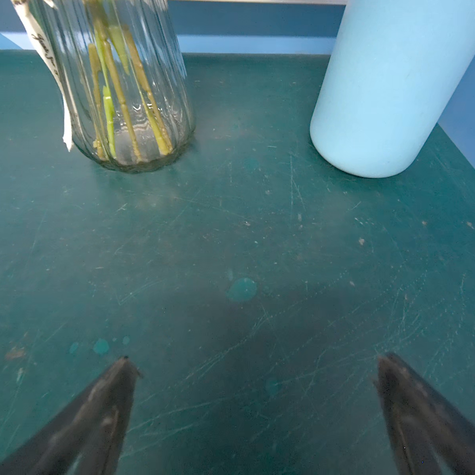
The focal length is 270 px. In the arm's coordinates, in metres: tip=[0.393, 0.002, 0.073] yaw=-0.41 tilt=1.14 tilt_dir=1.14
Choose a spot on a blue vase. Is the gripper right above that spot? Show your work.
Blue vase: pixel (385, 89)
Where the gripper would land: (252, 405)
Offset right in the picture ≈ 0.090 m
Offset up in the picture ≈ 0.172 m
Picture right, in the arm's axes = (cos(yaw), sin(yaw)) = (cos(-0.41), sin(-0.41)) = (0.917, -0.399)
Picture up, in the arm's axes = (-sin(yaw), cos(yaw)) = (0.399, 0.917)
Move = offset right * picture right + offset up * picture up = 0.090 * (0.917, -0.399) + 0.172 * (0.399, 0.917) = (0.151, 0.122) m
Target = tip + move = (0.393, 0.002) + (0.151, 0.122) = (0.544, 0.124) m
Distance to move = sqrt(0.151^2 + 0.122^2) = 0.194 m
Lined up (within 0.02 m)? 0.194 >= 0.02, so no
